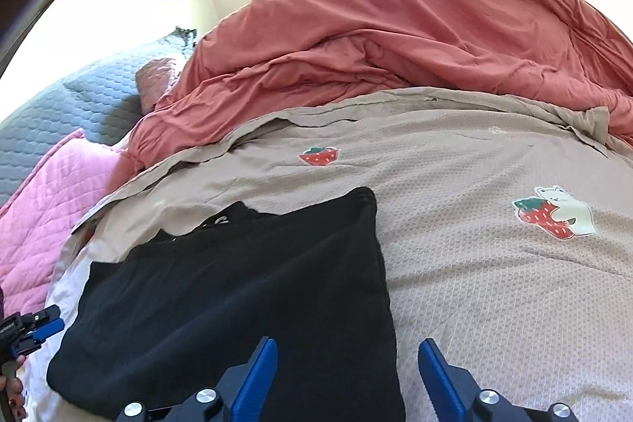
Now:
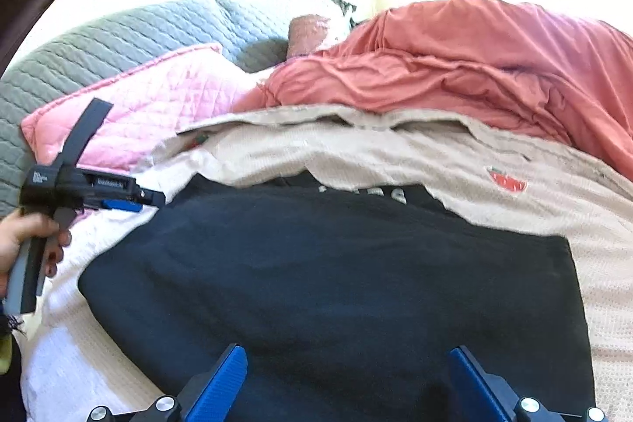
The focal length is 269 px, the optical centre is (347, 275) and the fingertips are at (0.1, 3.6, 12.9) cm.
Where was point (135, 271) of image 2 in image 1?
[80, 356]
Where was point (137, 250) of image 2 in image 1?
[75, 343]
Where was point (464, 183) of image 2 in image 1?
[280, 179]
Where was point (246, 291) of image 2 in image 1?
[139, 340]
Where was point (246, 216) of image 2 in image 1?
[129, 286]
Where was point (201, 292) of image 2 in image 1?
[117, 352]
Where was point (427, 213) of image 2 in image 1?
[245, 225]
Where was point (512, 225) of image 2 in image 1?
[323, 197]
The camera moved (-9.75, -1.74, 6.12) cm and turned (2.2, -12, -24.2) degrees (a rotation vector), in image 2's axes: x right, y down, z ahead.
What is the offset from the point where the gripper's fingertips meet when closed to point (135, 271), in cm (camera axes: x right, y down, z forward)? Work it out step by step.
Same point in image 1: (80, 356)
Lens distortion: too large to triangulate
Estimated depth ≈ 17.8 cm
Right of the camera ≈ -18.3 cm
Down from the camera ≈ -0.3 cm
From the fingertips = (right, down, depth) − fingertips = (-18.3, -0.3, 17.8) − (0.1, 3.6, 12.9) = (-18.4, -3.9, 4.9) cm
Between the fingers? no
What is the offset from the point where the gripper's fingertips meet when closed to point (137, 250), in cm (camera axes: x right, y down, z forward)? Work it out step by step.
Same point in image 1: (75, 343)
Lens distortion: too large to triangulate
Estimated depth ≈ 19.9 cm
Right of the camera ≈ -20.3 cm
Down from the camera ≈ -2.4 cm
From the fingertips = (right, down, depth) − fingertips = (-20.3, -2.4, 19.9) − (0.1, 3.6, 12.9) = (-20.4, -6.0, 7.0) cm
Between the fingers? no
